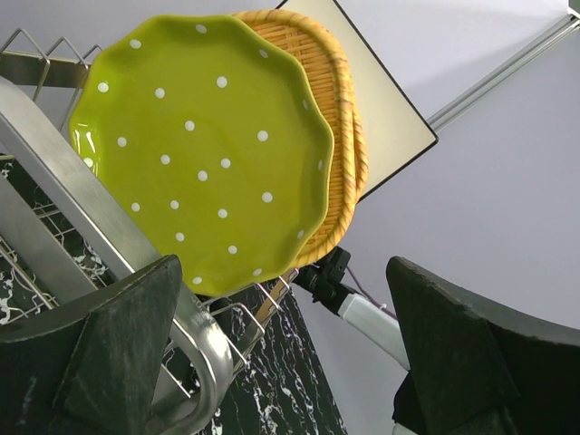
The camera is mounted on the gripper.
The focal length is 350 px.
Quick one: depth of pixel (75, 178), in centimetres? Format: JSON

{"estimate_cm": 14.5}

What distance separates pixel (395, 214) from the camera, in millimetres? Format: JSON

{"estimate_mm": 952}

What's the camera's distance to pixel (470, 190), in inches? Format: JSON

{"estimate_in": 33.8}

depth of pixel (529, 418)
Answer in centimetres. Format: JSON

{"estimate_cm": 6.7}

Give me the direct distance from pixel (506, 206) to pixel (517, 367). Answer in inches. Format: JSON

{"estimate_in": 34.3}

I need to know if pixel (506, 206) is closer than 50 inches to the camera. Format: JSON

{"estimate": true}

